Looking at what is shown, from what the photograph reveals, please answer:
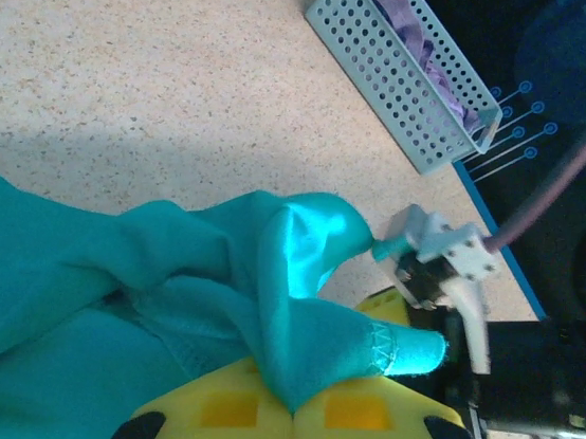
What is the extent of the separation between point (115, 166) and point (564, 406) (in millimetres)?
286

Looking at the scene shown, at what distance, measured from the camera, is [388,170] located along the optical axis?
50.7 centimetres

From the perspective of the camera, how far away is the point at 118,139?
284mm

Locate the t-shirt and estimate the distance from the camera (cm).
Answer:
(108,282), 17.4 cm

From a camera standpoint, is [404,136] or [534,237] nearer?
[404,136]

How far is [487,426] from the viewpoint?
0.211 meters

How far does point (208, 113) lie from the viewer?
1.150 feet

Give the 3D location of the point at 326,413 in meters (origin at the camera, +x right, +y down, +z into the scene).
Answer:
(0.005, 0.032, 0.067)

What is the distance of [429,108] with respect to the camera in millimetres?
505

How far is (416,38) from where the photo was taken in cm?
47.9

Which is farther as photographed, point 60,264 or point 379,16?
point 379,16

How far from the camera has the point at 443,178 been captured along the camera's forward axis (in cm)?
60.3

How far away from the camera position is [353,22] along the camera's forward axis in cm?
50.3

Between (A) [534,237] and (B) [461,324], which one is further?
(A) [534,237]

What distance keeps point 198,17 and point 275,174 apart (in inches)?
6.89

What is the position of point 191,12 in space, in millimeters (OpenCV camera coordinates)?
(-98, -201, 395)

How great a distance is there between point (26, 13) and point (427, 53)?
0.415 meters

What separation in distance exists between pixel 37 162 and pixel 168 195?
83mm
